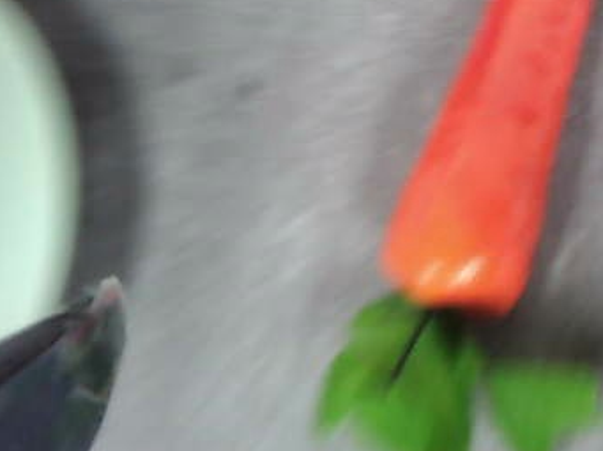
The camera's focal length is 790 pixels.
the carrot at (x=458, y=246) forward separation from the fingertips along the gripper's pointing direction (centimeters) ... 5.7
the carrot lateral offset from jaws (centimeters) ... right: 1.3
